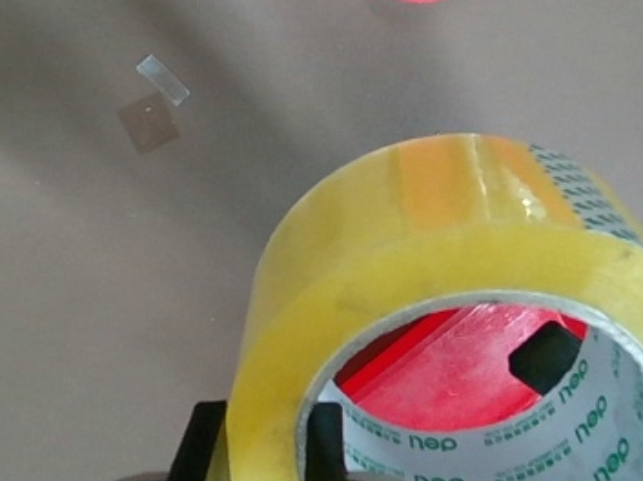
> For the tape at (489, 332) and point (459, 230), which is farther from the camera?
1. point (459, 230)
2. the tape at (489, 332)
2.
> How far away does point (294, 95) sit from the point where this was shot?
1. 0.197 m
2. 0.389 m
2.
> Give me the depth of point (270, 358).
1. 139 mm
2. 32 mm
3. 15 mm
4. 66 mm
1.
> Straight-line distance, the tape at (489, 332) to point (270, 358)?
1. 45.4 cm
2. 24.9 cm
1.
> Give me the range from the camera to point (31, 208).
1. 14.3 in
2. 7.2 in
1.
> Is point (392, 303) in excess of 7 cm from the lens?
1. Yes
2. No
1.
